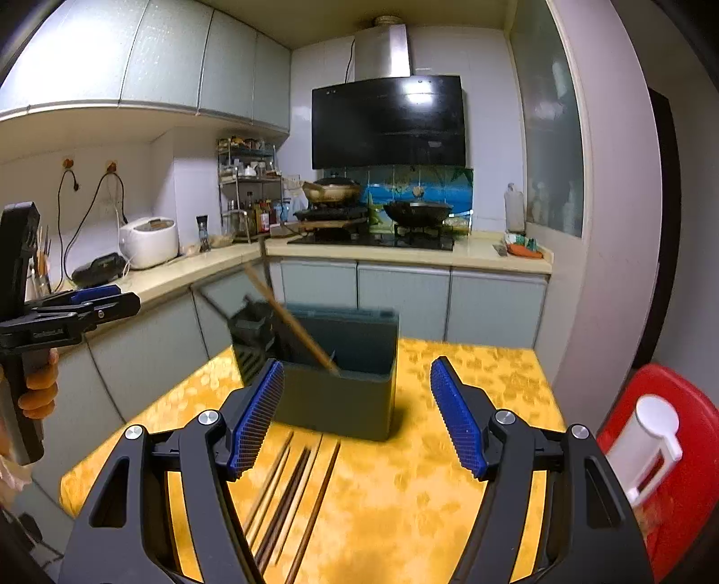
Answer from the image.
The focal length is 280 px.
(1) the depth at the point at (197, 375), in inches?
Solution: 18.3 inches
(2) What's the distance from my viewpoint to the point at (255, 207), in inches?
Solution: 56.7 inches
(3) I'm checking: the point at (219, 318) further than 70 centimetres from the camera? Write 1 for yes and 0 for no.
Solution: 1
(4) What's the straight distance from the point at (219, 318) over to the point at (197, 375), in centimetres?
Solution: 56.4 centimetres
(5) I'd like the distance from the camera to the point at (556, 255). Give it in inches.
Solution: 30.6 inches
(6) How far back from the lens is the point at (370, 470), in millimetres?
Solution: 287 millimetres
